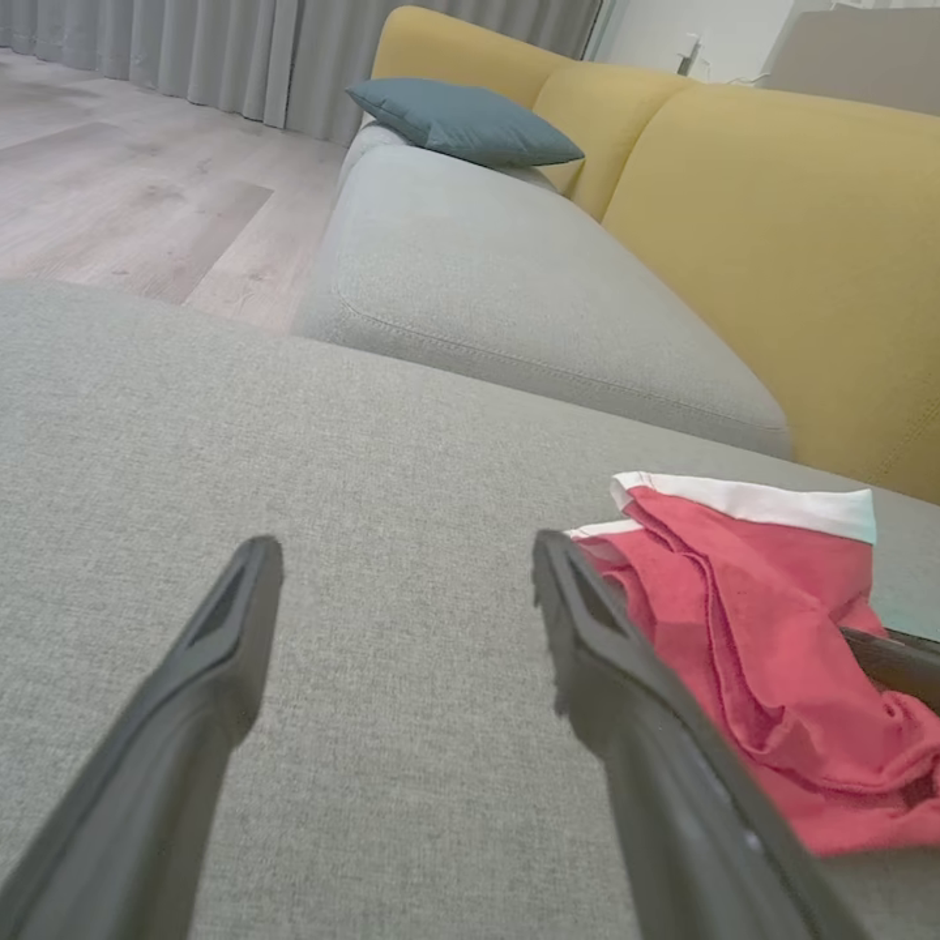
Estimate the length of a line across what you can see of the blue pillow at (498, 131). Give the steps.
True span ~ 64.6 cm
Edge pixels: (350, 89), (582, 155)
Span in pixels = sqrt((582 - 350)**2 + (155 - 89)**2) = 241 px
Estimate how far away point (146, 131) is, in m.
2.45
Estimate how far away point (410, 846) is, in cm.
17.8
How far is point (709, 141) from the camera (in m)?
1.12
